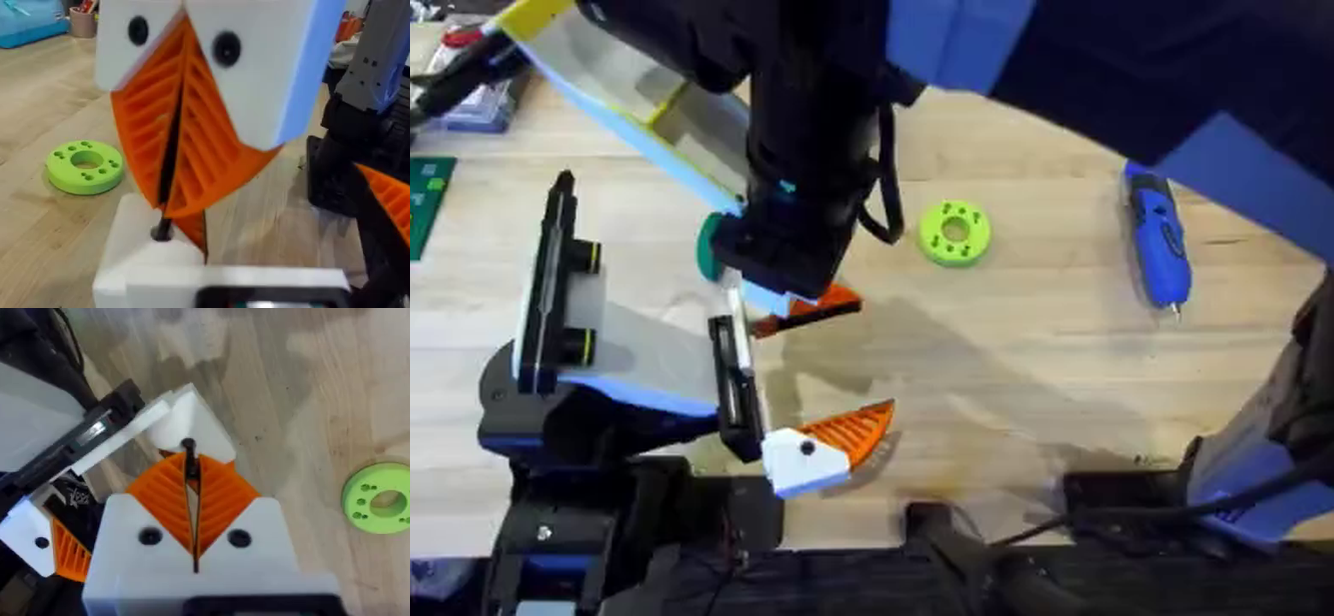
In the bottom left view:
As far as I can tell, the thin black screw located at (188,447) is 205 millimeters from the camera.
When pixel (397,365) and pixel (76,469) are compared by distance to the camera, the closer is pixel (76,469).
Straight-line distance, the thin black screw located at (188,447) to pixel (253,460): 196 millimeters.
Pixel (406,529) sits 407 millimeters from the camera.
As far as I can tell, pixel (267,395) is 351 millimeters from the camera.
The front-to-back separation from pixel (380,373) back to pixel (253,460) is 60 millimeters.
